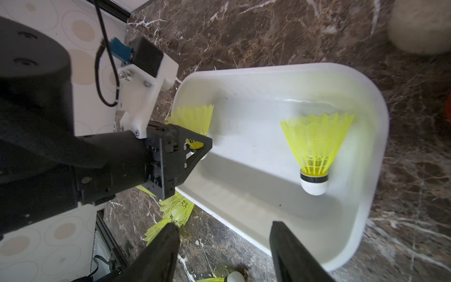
1. The yellow-green shuttlecock at pixel (191, 118): left or right of the hand?
Left.
2. How far away from the viewer does the yellow-green shuttlecock at pixel (191, 118) sit? A rough figure will do.
~9in.
